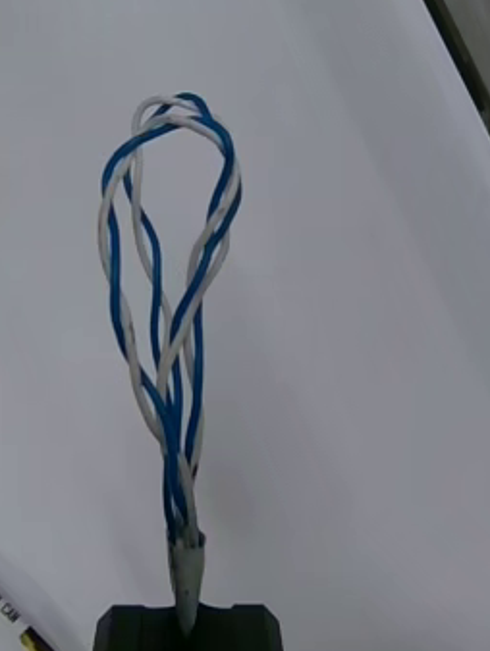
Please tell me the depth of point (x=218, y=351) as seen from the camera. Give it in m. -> 0.179
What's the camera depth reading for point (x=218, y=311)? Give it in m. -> 0.177
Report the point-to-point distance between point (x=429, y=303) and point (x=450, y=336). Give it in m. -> 0.009
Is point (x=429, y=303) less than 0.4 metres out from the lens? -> yep
